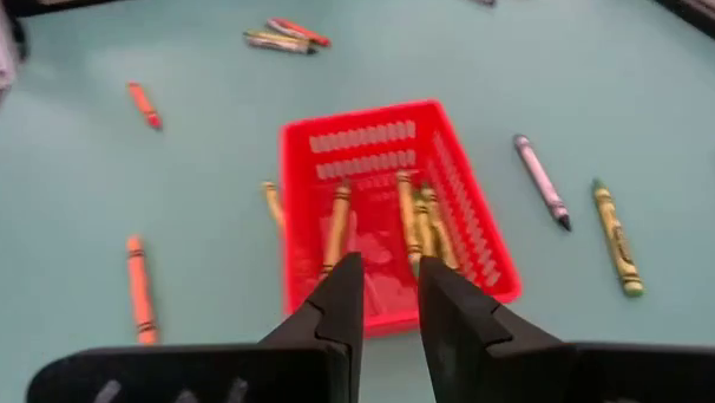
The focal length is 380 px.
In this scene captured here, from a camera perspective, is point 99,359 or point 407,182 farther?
point 407,182

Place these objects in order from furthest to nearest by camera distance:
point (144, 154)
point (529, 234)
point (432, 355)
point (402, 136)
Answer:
point (144, 154) > point (402, 136) > point (529, 234) > point (432, 355)

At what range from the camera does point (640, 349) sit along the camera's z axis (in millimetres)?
37

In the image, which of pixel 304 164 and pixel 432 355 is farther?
pixel 304 164

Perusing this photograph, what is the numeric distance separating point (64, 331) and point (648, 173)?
42.4 cm

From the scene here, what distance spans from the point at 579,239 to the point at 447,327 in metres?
0.22

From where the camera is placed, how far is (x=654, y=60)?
1.181ft

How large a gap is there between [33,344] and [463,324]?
0.29 meters

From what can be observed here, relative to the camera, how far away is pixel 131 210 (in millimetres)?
305

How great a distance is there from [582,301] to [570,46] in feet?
0.92

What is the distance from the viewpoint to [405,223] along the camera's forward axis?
0.869ft

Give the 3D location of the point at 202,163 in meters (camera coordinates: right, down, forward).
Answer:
(-0.135, -0.033, 0.332)

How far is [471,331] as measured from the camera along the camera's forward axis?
0.07 meters

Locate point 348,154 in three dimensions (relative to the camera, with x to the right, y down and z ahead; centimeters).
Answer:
(-0.7, -3.5, 28.5)

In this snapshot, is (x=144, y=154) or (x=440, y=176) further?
(x=144, y=154)

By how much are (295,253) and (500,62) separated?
0.981 feet

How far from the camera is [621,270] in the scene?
0.23m

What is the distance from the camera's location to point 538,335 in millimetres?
63

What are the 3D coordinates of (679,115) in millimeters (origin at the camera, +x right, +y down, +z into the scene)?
(267, -72, 314)

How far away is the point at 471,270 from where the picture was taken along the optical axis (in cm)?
22.9

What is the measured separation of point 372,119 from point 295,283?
0.429 feet

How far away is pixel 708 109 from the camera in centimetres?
31.5

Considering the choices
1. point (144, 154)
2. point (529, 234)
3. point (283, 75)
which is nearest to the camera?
point (529, 234)
